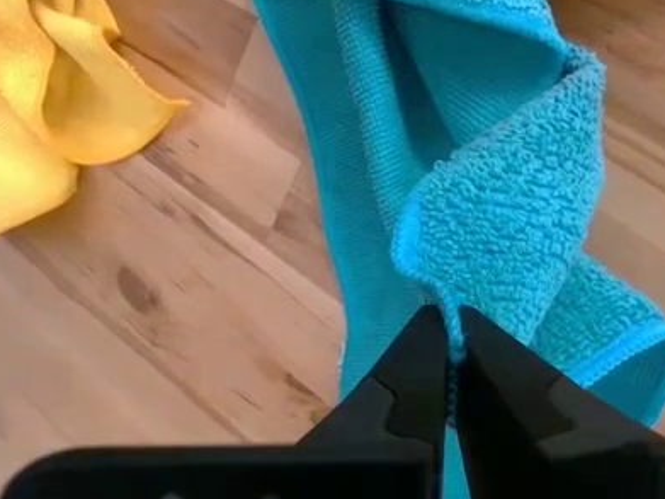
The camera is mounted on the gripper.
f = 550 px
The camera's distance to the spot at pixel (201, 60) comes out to 26.2 cm.
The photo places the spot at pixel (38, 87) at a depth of 28.0 cm.
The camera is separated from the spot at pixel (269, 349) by 26.1 cm.
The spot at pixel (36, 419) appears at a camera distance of 35.6 cm.
